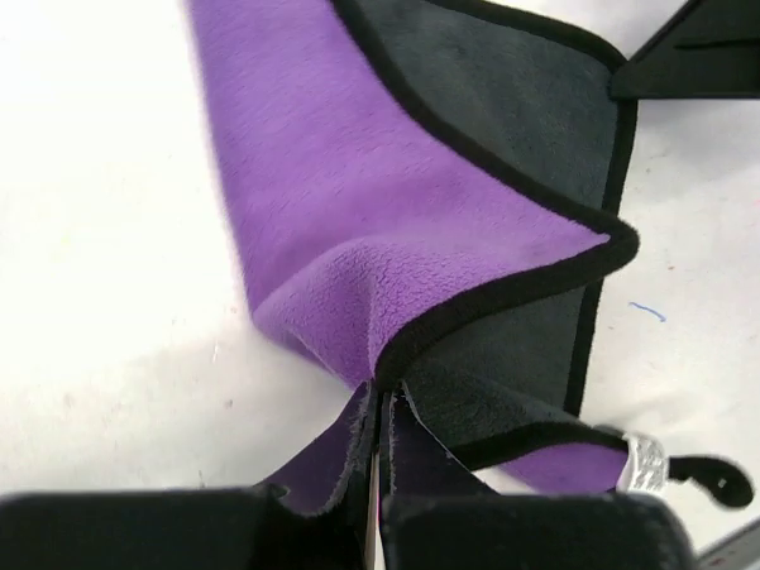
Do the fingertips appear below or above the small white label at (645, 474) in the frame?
In the frame, the fingertips are above the small white label at (645, 474).
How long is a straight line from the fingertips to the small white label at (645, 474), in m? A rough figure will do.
Estimated at 0.14 m.
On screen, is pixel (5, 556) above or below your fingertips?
Pixel (5, 556) appears below the fingertips in the picture.
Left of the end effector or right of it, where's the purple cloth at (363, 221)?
Left!
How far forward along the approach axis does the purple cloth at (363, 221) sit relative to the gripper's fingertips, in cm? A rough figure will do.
I'd say 9 cm.
